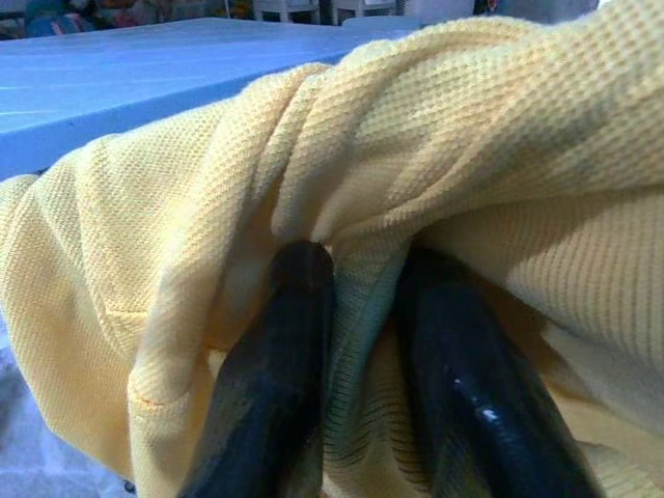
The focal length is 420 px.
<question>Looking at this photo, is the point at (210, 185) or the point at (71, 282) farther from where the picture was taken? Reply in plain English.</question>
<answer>In this photo, of the point at (210, 185) and the point at (71, 282), the more distant one is the point at (71, 282).</answer>
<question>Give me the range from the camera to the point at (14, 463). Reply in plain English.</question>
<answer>The camera is separated from the point at (14, 463) by 83.8 centimeters.</answer>
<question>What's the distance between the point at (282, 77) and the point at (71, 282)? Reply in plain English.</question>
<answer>In the real scene, the point at (282, 77) and the point at (71, 282) are separated by 7.5 centimeters, point to point.</answer>
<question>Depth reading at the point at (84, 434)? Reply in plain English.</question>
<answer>The point at (84, 434) is at a depth of 11.2 centimeters.</answer>
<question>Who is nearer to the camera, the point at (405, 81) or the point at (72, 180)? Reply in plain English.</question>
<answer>When the point at (405, 81) and the point at (72, 180) are compared by distance to the camera, the closer is the point at (405, 81).</answer>
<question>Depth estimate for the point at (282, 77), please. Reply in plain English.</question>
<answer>The picture puts the point at (282, 77) at a depth of 6.9 centimeters.</answer>
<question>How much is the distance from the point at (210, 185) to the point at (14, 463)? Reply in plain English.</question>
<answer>The actual distance between the point at (210, 185) and the point at (14, 463) is close to 107.9 centimeters.</answer>
